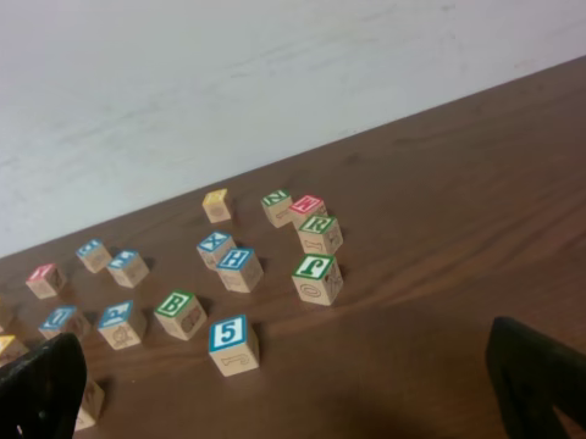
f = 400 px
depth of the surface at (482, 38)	56.4 centimetres
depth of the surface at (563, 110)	48.5 centimetres
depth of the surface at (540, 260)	31.0 centimetres
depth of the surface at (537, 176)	39.6 centimetres
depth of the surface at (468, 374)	25.3 centimetres
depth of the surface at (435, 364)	26.6 centimetres
